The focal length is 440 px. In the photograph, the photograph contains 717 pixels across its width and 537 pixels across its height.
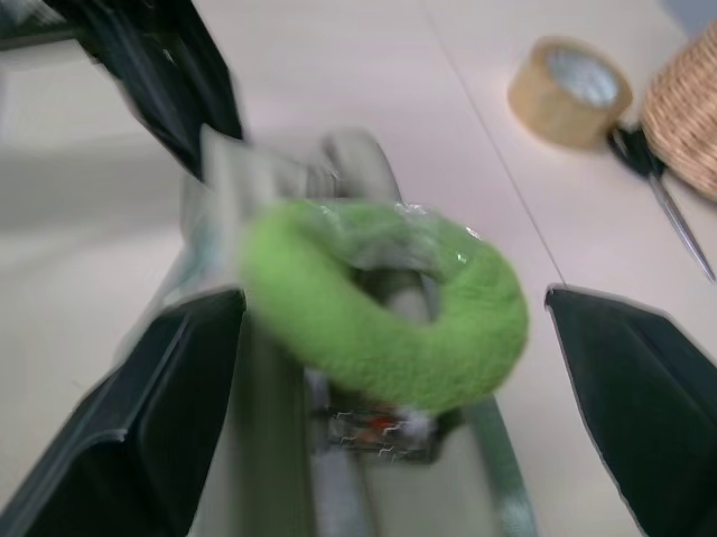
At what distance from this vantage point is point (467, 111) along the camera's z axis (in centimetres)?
40.3

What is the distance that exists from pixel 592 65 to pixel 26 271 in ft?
1.571

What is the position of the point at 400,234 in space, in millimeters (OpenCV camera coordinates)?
(11, -8, 106)

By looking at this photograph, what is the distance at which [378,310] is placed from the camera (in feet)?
0.302

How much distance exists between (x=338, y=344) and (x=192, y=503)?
0.118 ft

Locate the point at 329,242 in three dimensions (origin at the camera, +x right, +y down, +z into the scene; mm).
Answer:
(-5, -6, 100)

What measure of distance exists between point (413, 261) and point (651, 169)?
40.5cm

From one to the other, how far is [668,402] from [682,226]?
15.55 inches

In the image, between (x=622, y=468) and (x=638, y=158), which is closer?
(x=622, y=468)

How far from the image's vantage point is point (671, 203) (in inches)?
15.34

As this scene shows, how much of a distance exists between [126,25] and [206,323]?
4.39 inches

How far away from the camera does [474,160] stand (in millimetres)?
371

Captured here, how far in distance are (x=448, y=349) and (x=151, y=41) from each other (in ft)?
0.424

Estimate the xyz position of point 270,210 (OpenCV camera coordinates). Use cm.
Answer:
(-2.0, -1.4, 10.5)

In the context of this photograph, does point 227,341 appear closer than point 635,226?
Yes

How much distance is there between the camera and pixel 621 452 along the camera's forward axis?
0.238 feet

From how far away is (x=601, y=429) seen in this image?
0.257 feet

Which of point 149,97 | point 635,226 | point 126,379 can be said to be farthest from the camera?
point 635,226

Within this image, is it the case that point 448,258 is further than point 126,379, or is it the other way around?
point 448,258

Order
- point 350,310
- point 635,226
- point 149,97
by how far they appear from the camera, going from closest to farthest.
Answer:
point 350,310 < point 149,97 < point 635,226

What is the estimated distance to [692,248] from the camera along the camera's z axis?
0.364 m

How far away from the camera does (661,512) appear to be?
6.4 centimetres

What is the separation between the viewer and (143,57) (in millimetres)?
135
